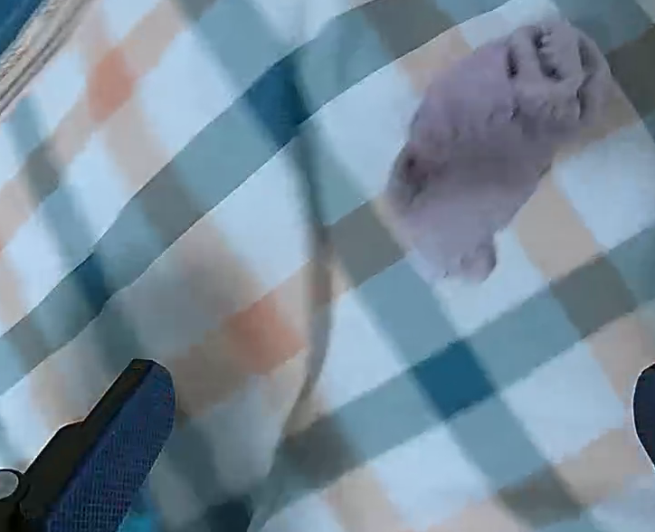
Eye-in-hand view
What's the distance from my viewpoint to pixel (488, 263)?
Approx. 229 mm.
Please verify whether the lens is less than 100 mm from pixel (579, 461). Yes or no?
No.
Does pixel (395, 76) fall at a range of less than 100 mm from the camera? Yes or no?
No.
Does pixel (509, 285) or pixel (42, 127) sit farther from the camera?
Pixel (42, 127).
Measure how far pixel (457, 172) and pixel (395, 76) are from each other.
Approx. 49 mm.
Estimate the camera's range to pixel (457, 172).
Approx. 219 mm.
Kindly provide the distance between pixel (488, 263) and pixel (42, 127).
Approx. 253 mm.
